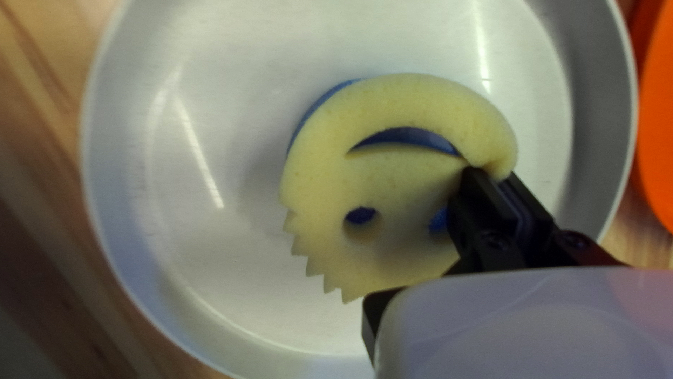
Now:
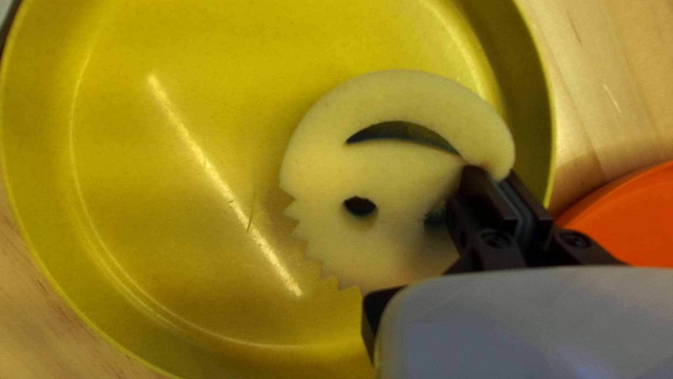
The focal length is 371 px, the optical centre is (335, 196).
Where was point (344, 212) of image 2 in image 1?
moved
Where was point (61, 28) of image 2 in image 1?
out of view
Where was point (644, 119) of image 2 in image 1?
out of view
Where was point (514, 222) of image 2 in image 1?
on the gripper
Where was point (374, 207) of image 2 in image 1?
moved
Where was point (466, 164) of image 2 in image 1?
moved
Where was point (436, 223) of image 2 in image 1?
moved
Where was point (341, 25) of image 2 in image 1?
out of view
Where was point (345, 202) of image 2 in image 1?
moved
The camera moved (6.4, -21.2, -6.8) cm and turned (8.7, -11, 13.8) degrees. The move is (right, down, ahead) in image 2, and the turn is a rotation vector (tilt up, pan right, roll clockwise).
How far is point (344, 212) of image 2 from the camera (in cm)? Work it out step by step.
Match in image 1: it moved, so can't triangulate
Depth ~ 16.0 cm
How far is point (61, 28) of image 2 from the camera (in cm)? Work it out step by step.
Match in image 1: out of view, so can't triangulate
Depth ~ 16.1 cm
